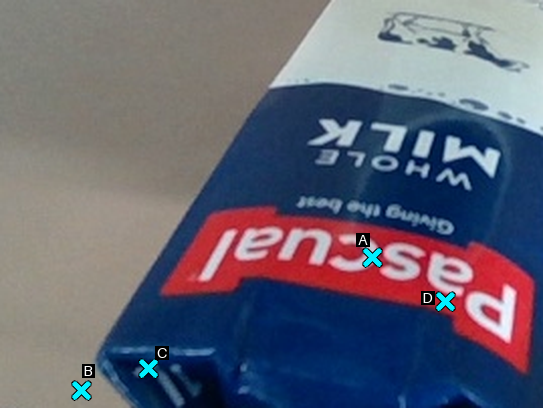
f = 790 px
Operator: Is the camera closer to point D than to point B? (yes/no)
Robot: Yes
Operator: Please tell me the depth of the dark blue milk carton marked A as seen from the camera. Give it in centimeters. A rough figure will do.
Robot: Approximately 11 cm
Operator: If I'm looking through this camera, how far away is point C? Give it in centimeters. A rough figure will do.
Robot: Approximately 11 cm
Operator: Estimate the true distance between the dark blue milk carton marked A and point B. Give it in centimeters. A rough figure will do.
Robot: Approximately 33 cm
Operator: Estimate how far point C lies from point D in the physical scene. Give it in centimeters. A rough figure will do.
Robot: Approximately 4 cm
